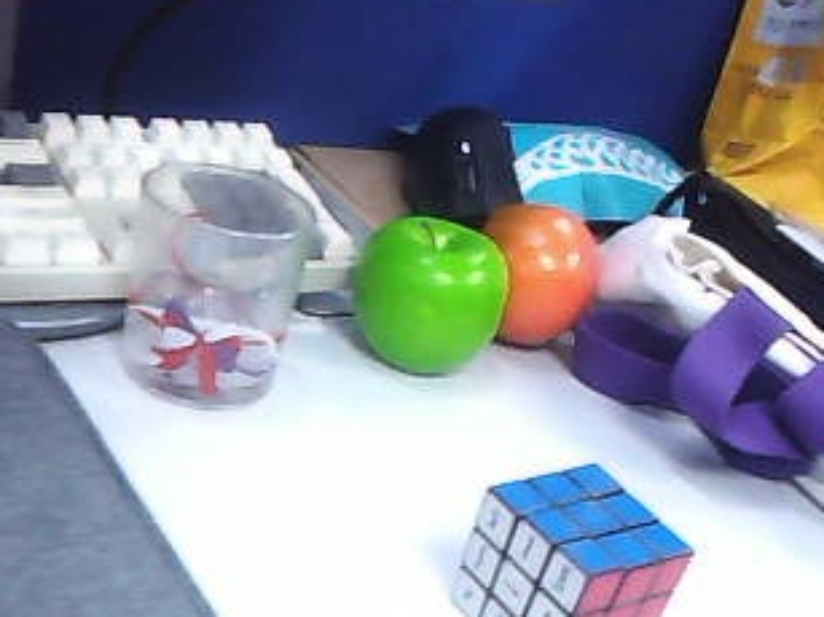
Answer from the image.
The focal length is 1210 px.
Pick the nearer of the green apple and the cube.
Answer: The cube
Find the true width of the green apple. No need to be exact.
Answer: 8 cm
